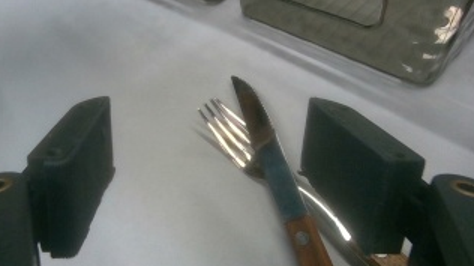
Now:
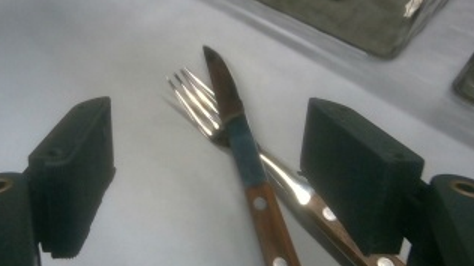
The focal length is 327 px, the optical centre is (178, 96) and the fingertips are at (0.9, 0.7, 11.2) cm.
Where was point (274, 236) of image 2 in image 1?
out of view
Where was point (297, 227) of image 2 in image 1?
[344, 264]
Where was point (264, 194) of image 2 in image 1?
[306, 228]
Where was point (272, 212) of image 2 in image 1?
[315, 247]
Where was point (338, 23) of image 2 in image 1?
[368, 50]
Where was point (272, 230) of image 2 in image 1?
out of view
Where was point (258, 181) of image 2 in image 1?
[298, 213]
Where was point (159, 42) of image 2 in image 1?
[186, 73]
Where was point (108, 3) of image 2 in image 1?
[134, 37]
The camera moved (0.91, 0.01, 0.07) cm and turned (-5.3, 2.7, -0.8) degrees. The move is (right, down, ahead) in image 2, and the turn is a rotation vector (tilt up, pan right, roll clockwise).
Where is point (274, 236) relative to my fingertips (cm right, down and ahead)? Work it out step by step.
Same point in image 1: out of view, so can't triangulate
Estimated depth ≈ 14.5 cm
Right of the camera = (x − centre x) × depth / focal length = (274 − 178) × 14.5 / 327 = 4.3 cm
Down from the camera = (y − centre y) × depth / focal length = (236 − 96) × 14.5 / 327 = 6.2 cm
From the fingertips = (right, down, depth) − fingertips = (4.3, 6.2, 14.5) − (0.9, 0.7, 11.2) = (3.4, 5.5, 3.3) cm
Would closing now pinch that exact spot? no
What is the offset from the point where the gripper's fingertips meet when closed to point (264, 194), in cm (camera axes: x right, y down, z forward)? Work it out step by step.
Same point in image 1: (306, 228)
Lens distortion: small
Without the rotation = (306, 228) rotated by (5.3, -2.7, 0.8) degrees = (283, 194)
Shift in x = 283 − 264 = 19 px
Pixels from centre = 283 − 178 = 105 px
Depth = (focal length × move right − pixels from centre × move ahead) / shift = (327 × 0.91 − 105 × 0.07) / 19 = (297.57 − 7.35) / 19 = 290.22 / 19 = 15.3 cm
Right of the camera = (x − centre x) × depth / focal length = (264 − 178) × 15.3 / 327 = 4.0 cm
Down from the camera = (y − centre y) × depth / focal length = (194 − 96) × 15.3 / 327 = 4.6 cm
From the fingertips = (right, down, depth) − fingertips = (4.0, 4.6, 15.3) − (0.9, 0.7, 11.2) = (3.1, 3.9, 4.1) cm
Would closing now pinch that exact spot? no
